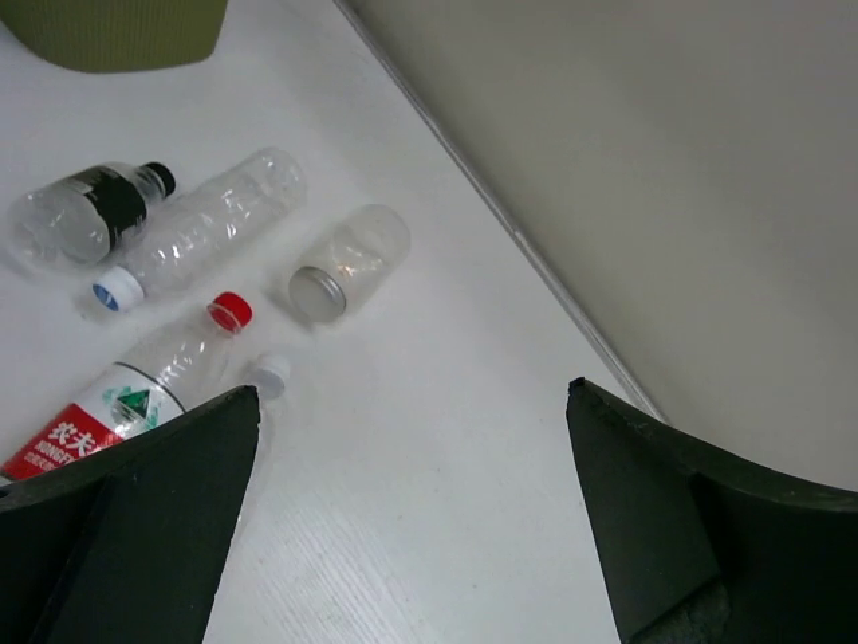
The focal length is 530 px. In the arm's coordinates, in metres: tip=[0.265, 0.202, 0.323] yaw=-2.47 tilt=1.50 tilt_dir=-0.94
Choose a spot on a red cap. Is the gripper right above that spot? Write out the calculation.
Red cap: at (231, 309)
Where the gripper would land: (224, 573)
Offset right in the image ≈ -0.040 m
Offset up in the image ≈ 0.183 m
Image right, in the arm's axes = (cos(yaw), sin(yaw)) = (cos(-2.47), sin(-2.47)) = (-0.783, -0.622)
Image up, in the arm's axes = (-sin(yaw), cos(yaw)) = (0.622, -0.783)
Move = offset right × image right + offset up × image up = -0.040 × (-0.783, -0.622) + 0.183 × (0.622, -0.783) = (0.145, -0.118) m
New position = tip + move = (0.265, 0.202) + (0.145, -0.118) = (0.410, 0.084) m
Length of the move = √(0.145² + (-0.118)²) = 0.187 m
Lined up (within 0.02 m)? 0.187 ≥ 0.02, so no
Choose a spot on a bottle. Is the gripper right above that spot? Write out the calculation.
Bottle: at (207, 224)
Where the gripper would land: (224, 573)
Offset right in the image ≈ -0.075 m
Offset up in the image ≈ 0.246 m
Image right, in the arm's axes = (cos(yaw), sin(yaw)) = (cos(-2.47), sin(-2.47)) = (-0.783, -0.622)
Image up, in the arm's axes = (-sin(yaw), cos(yaw)) = (0.622, -0.783)
Move = offset right × image right + offset up × image up = -0.075 × (-0.783, -0.622) + 0.246 × (0.622, -0.783) = (0.212, -0.146) m
New position = tip + move = (0.265, 0.202) + (0.212, -0.146) = (0.477, 0.056) m
Length of the move = √(0.212² + (-0.146)²) = 0.257 m
Lined up (within 0.02 m)? 0.257 ≥ 0.02, so no
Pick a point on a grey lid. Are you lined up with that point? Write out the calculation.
Grey lid: at (317, 295)
Where the gripper would land: (224, 573)
Offset right in the image ≈ 0.025 m
Offset up in the image ≈ 0.216 m
Image right, in the arm's axes = (cos(yaw), sin(yaw)) = (cos(-2.47), sin(-2.47)) = (-0.783, -0.622)
Image up, in the arm's axes = (-sin(yaw), cos(yaw)) = (0.622, -0.783)
Move = offset right × image right + offset up × image up = 0.025 × (-0.783, -0.622) + 0.216 × (0.622, -0.783) = (0.115, -0.185) m
New position = tip + move = (0.265, 0.202) + (0.115, -0.185) = (0.380, 0.017) m
Length of the move = √(0.115² + (-0.185)²) = 0.218 m
Lined up (within 0.02 m)? 0.218 ≥ 0.02, so no
